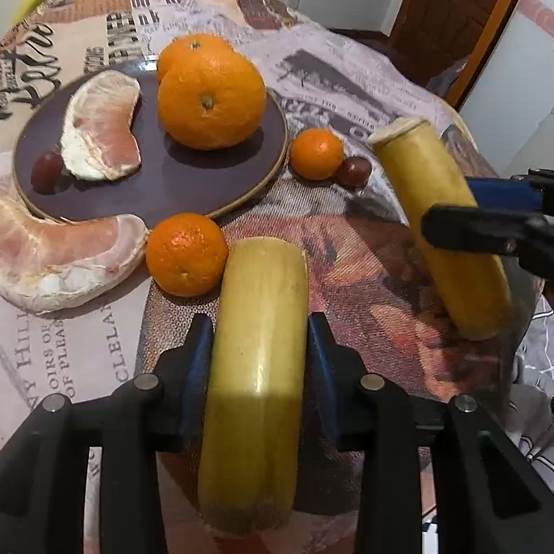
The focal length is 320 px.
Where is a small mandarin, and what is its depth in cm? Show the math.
Position in the image: (185, 255)
Opposite edges: (186, 213), (186, 298)
Size in the image = 298 - 213 = 85 px
Physical size ~ 3.6 cm
Depth = focal length * physical size / size in the image = 320 * 3.6 / 85 = 13.6 cm
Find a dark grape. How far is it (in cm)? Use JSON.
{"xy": [47, 168], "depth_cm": 15.1}
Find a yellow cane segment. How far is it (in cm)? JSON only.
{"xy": [256, 398], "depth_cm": 9.0}
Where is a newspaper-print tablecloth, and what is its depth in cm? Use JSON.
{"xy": [3, 373], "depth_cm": 10.2}
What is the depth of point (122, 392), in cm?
7.0
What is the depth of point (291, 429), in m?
0.090
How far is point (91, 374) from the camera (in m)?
0.114
